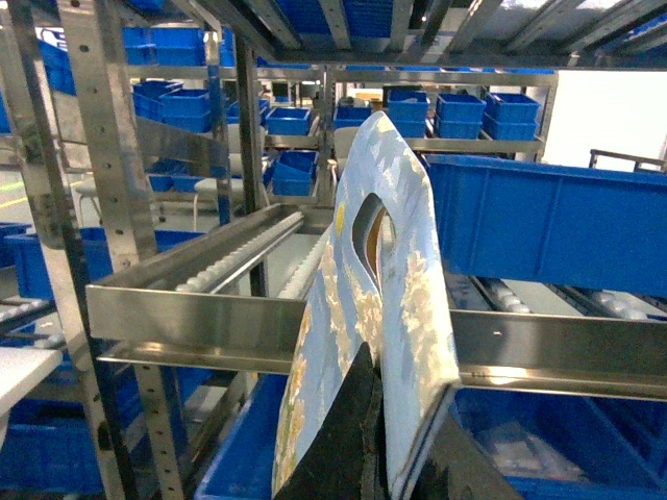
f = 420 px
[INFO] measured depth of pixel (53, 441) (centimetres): 94.7
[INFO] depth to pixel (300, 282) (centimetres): 68.1
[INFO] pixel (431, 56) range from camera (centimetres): 118.1
